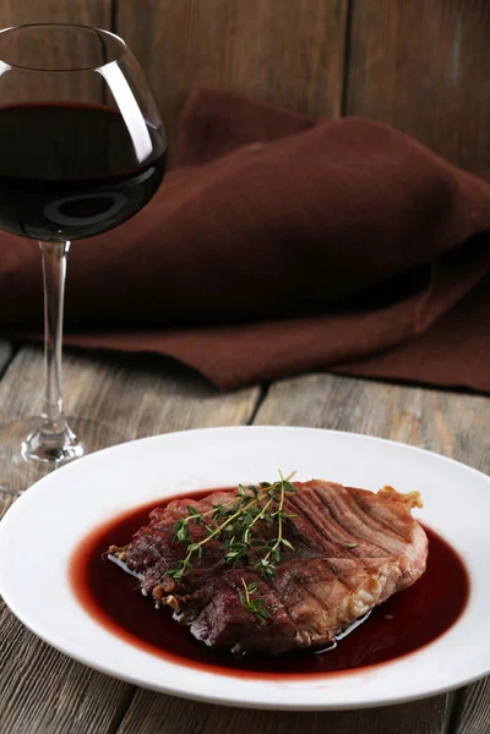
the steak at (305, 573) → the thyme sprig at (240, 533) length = 1.5 in
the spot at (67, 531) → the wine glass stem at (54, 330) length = 7.2 in
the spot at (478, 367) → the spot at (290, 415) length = 5.4 in
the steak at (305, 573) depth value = 29.6 in
